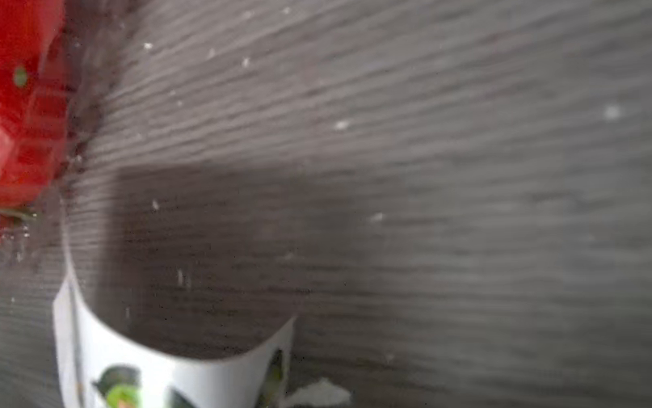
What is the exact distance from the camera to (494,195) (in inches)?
2.94

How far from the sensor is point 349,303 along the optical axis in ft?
0.28

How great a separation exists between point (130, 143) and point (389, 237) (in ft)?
0.22

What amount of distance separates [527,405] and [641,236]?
0.02 metres

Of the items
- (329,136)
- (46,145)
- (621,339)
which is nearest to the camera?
(621,339)

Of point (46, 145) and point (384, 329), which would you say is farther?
point (46, 145)

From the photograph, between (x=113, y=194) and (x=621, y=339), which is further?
(x=113, y=194)

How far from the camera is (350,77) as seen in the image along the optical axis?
0.09 meters

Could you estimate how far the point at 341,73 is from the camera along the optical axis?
0.09m

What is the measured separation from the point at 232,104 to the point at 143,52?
1.27 inches

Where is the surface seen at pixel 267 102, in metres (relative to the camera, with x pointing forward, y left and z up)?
(0.096, 0.011, 0.016)

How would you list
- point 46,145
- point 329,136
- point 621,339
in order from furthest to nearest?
point 46,145 → point 329,136 → point 621,339

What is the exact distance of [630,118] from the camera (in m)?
0.07

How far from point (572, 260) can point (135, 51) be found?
0.09 meters

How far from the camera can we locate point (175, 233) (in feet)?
0.36

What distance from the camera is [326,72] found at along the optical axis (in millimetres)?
89

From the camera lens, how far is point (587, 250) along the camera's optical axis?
0.227 ft

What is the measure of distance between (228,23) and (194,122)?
0.060ft

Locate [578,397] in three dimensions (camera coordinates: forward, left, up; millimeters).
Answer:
(69, -28, -21)

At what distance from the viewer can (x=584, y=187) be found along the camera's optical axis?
70 millimetres

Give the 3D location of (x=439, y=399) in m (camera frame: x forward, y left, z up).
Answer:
(0.077, -0.015, -0.025)

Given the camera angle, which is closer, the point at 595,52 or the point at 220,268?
the point at 595,52

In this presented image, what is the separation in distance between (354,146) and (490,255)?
24 mm
